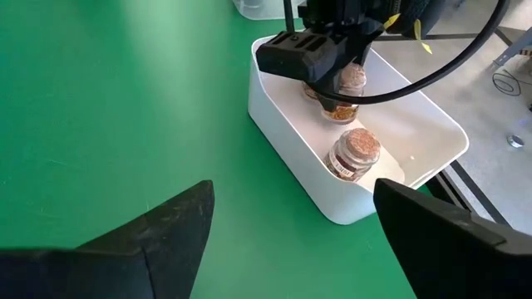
**If a tool sits on the left side of the spice jar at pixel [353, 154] in the camera's view and pushes it sideways, will the spice jar move away from the gripper?**
yes

**If the gripper must move away from the spice jar, should it shift left or right in this view?**
left

